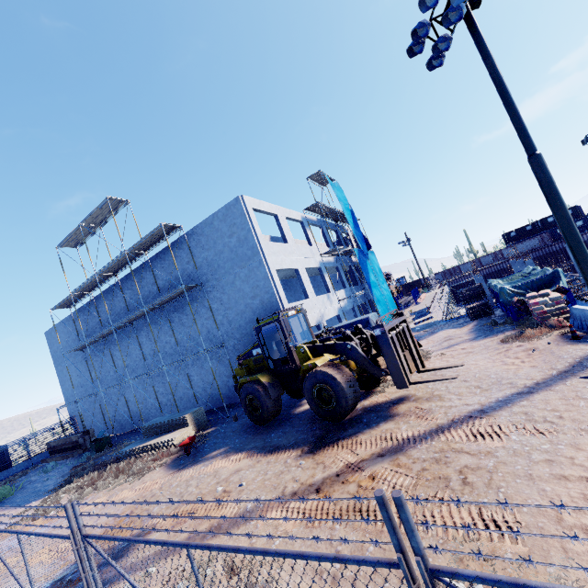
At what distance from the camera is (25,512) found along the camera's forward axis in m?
13.4

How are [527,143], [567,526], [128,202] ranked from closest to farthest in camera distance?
[567,526] → [527,143] → [128,202]

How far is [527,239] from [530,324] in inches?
2345

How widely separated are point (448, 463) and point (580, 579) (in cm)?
271

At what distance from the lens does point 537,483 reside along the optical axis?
185 inches

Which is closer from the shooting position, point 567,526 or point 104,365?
point 567,526

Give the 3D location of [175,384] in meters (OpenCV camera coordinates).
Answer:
(-8.75, 6.65, 21.61)

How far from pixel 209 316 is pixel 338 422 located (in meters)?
12.1

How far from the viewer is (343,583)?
14.5ft

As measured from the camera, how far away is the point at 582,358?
800 cm

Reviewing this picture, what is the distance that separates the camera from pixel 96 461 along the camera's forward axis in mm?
17625

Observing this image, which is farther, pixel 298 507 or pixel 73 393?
pixel 73 393

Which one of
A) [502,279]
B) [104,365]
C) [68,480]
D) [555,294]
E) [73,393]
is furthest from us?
[73,393]

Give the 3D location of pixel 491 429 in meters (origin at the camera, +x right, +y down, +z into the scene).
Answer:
(4.40, 3.01, 6.53)

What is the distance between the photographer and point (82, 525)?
353 centimetres

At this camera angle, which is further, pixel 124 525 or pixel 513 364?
pixel 513 364

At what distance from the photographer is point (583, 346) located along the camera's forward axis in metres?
8.60

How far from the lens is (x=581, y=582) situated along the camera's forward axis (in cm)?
326

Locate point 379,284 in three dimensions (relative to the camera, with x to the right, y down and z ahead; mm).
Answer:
(8820, -991, 30188)

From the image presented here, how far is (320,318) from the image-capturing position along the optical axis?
20.0m

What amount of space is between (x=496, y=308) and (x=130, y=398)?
28.2 m

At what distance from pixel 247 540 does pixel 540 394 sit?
7.54 m

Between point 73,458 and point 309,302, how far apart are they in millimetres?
20270
